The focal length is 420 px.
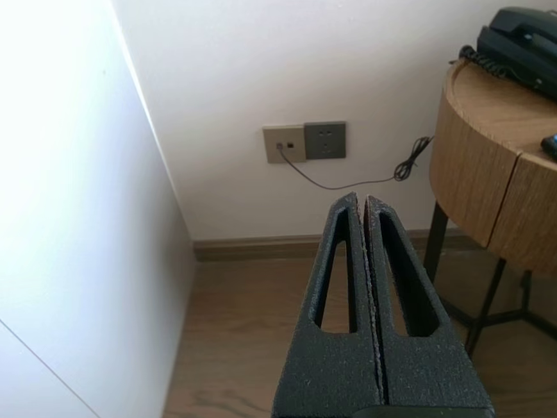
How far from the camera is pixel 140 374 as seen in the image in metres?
0.847

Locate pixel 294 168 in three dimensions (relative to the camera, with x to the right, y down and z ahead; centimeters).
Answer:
(4.1, -9.6, 100.6)

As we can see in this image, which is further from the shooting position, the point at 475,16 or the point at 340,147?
the point at 340,147

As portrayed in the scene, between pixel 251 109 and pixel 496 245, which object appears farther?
pixel 251 109

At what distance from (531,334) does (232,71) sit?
3.066ft

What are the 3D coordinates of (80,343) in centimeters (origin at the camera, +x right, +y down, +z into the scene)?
(-29.6, 20.3, 65.4)

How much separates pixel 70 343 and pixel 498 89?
70.5 cm

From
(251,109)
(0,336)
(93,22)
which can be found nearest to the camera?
(0,336)

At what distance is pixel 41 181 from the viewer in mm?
583

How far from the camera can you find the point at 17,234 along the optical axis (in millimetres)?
537

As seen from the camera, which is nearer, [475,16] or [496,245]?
[496,245]

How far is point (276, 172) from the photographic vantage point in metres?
1.016

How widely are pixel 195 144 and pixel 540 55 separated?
0.689 meters

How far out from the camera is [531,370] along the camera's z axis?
0.903m

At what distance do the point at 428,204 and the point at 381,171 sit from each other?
187 millimetres

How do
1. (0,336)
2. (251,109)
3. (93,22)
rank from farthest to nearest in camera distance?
(251,109) > (93,22) > (0,336)

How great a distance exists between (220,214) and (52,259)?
0.551 metres

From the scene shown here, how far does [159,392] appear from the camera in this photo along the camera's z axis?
93.8 centimetres

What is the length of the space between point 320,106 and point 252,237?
18.37 inches

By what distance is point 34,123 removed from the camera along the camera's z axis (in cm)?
57.2

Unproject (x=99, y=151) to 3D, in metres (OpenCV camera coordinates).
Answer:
(-0.291, -0.094, 0.721)

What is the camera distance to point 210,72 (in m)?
0.822

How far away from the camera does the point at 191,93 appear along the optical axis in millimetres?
857
